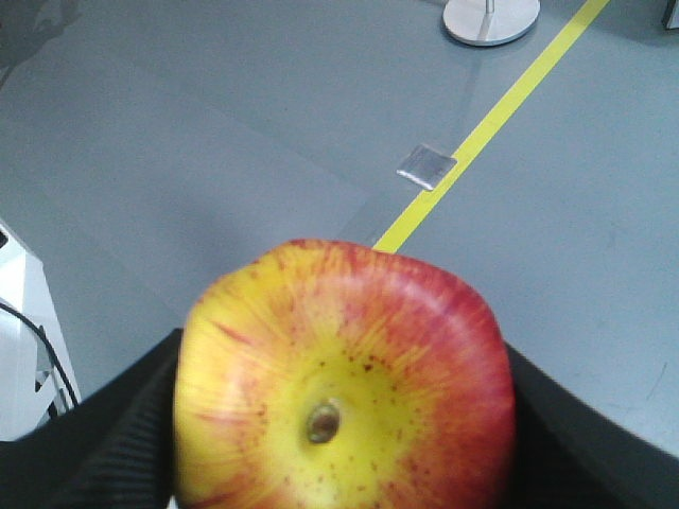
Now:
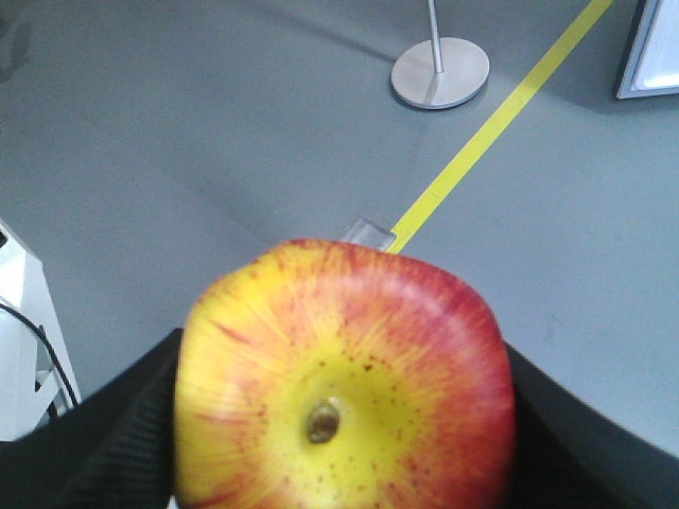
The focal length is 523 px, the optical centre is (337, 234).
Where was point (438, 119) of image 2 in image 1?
[491, 55]
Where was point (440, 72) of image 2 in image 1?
[492, 12]
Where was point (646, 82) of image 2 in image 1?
out of view
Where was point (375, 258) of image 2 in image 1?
moved
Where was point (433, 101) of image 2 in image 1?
[486, 38]
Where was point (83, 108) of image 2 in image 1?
[138, 56]
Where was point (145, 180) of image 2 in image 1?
[207, 118]
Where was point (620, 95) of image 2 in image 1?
[670, 25]
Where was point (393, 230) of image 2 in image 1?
[453, 156]
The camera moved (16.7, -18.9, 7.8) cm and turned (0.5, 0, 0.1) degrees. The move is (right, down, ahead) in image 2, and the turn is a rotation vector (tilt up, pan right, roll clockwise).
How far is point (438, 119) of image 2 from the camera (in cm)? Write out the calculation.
Match in image 1: (491, 55)
Lens distortion: small
Without the rotation = (491, 55) rotated by (-0.5, 0, -0.1) degrees = (490, 60)
Parallax in y = 60 - 119 = -59 px
Pixels from centre = 60 - 234 = -174 px
Depth = (focal length * move down - pixels from centre * move ahead) / parallax = (523 * (-18.9) - (-174) * 7.8) / (-59) = (-9884.7 - (-1357.2)) / (-59) = -8527.5 / (-59) = 144.5 cm
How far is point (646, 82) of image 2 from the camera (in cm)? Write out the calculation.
Match in image 1: out of view, so can't triangulate
Depth by eye ~ 123.3 cm
